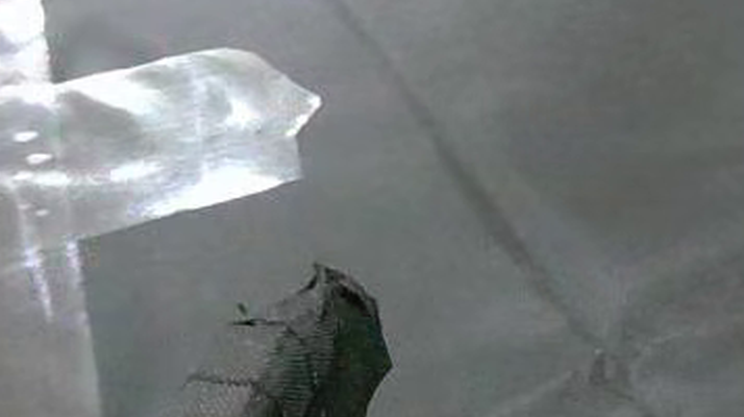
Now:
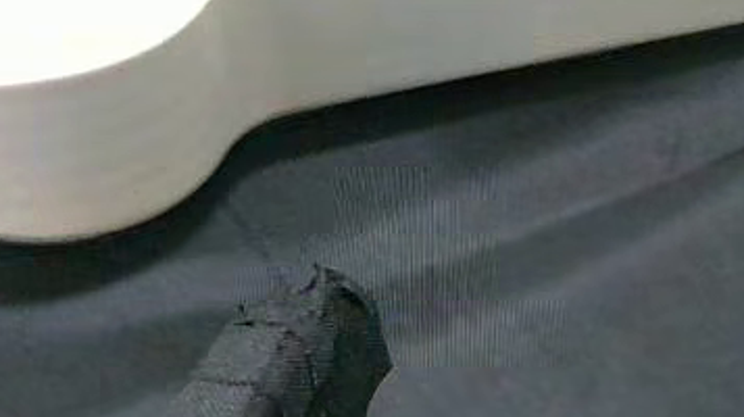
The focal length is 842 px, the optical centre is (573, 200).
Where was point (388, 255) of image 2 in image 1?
[683, 298]
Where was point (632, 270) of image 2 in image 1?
out of view
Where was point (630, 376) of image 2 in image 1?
out of view
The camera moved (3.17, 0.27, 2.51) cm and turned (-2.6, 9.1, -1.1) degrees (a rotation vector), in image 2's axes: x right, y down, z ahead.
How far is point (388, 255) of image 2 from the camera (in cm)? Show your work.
In image 1: (683, 298)
Lens distortion: small
With the camera's turn undone = (683, 298) rotated by (2.6, -9.1, 1.1) degrees = (547, 260)
Parallax in x = 547 − 388 = 159 px
Pixels from centre = 547 − 573 = -26 px
Depth = (focal length × move right − pixels from centre × move ahead) ÷ parallax = (842 × 3.17 − (-26) × 2.51) ÷ 159 = (2669.14 − (-65.26)) ÷ 159 = 2734.4 ÷ 159 = 17.2 cm
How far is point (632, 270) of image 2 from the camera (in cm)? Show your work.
In image 1: out of view, so can't triangulate
Depth by eye ≈ 18.0 cm
